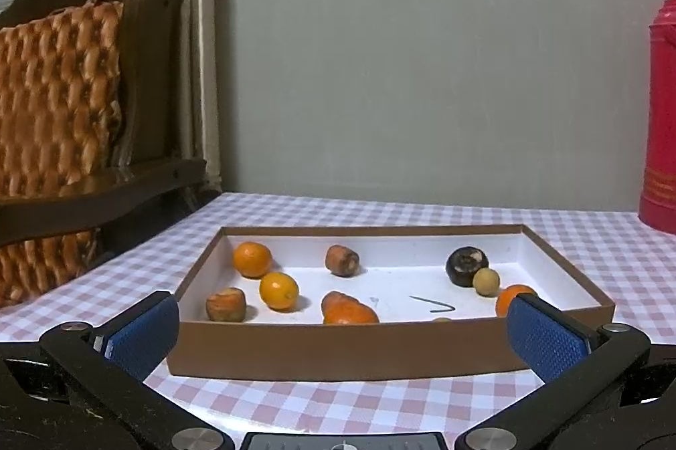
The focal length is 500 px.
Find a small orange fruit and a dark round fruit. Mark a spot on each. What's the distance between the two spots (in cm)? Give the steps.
Small orange fruit: pixel (253, 261), depth: about 48.4 cm
Dark round fruit: pixel (465, 261), depth: about 47.0 cm
Gap across the image: about 20.7 cm
Depth gap = 48.4 - 47.0 = 1.4 cm
Straight-line distance = sqrt(gap across the image^2 + depth gap^2) = sqrt(20.7^2 + 1.4^2) = 20.7 cm
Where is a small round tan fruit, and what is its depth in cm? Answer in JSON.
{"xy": [227, 306], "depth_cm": 39.4}
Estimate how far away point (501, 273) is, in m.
0.490
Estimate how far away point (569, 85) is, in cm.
72.1
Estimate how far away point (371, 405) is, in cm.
29.7
